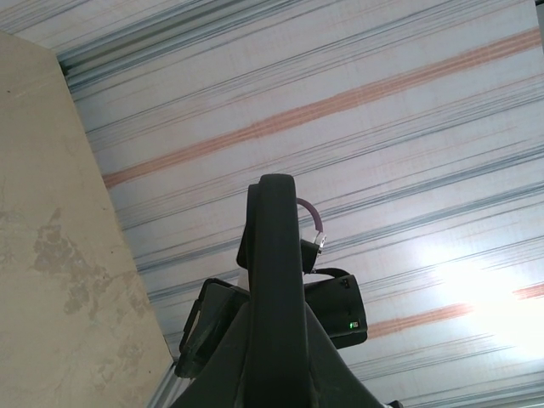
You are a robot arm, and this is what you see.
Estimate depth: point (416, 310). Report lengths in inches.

About 30.1 inches

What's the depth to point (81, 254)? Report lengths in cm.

About 57.5 centimeters

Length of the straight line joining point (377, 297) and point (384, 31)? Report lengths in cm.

About 57.9 centimeters

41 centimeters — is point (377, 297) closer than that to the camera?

No

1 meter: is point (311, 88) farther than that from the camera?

No

